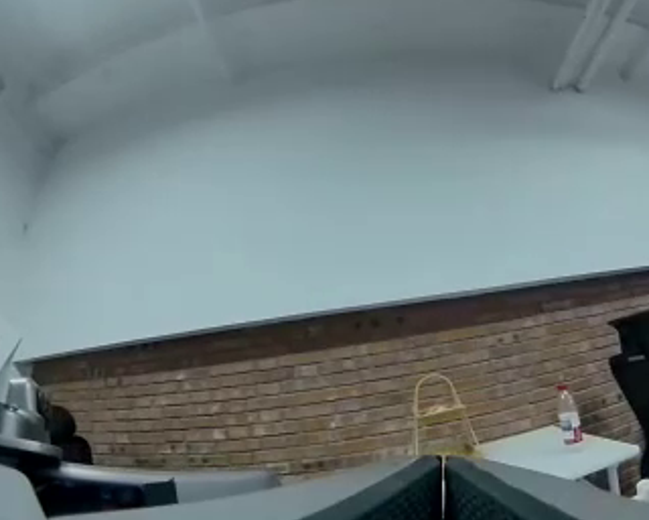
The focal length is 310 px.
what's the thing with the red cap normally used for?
It's a bottle, normally used for holding a drink.
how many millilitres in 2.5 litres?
2.5 litres is 2500 millilitres.
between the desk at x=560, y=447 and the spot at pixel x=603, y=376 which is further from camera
the spot at pixel x=603, y=376
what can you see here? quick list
Brick wall, white panel, small table, bottle, yellowish looped-handle item, black chair-like object
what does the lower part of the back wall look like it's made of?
It looks like brown brick.
